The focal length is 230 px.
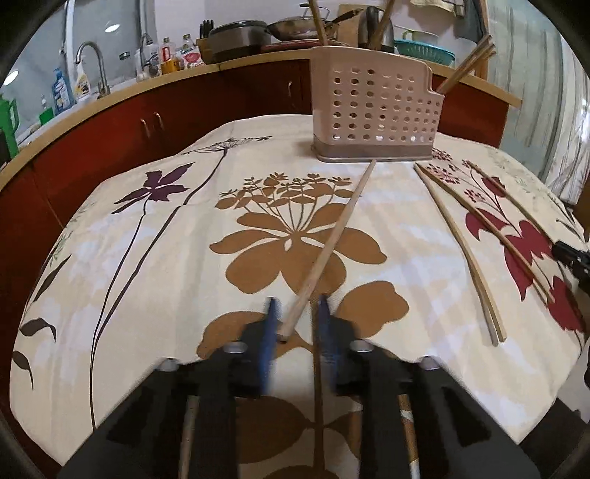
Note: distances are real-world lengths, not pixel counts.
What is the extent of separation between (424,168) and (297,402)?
0.290 meters

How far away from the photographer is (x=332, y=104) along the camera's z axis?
0.698 ft

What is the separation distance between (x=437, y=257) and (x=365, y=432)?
147 mm

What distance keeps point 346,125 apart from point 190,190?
0.197 metres

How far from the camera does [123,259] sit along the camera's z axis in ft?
0.546

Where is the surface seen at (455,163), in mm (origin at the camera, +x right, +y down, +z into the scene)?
(258, -138, 279)

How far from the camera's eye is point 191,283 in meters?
0.147

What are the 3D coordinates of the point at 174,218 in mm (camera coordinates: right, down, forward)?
(-122, -29, 201)

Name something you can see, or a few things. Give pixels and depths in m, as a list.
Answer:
- pink holed holder [372, 111]: 0.218 m
- flowered tablecloth [148, 258]: 0.166 m

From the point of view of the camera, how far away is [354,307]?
0.129 m

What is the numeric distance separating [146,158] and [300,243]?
2.224ft

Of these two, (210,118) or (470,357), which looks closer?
(470,357)

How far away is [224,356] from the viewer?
7.4 cm

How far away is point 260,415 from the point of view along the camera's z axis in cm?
8.9

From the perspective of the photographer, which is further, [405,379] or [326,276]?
[326,276]

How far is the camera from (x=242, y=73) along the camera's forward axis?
673 millimetres

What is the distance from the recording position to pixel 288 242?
17.1 cm

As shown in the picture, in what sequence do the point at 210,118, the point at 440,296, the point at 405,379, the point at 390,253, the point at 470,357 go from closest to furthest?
the point at 405,379, the point at 470,357, the point at 440,296, the point at 390,253, the point at 210,118
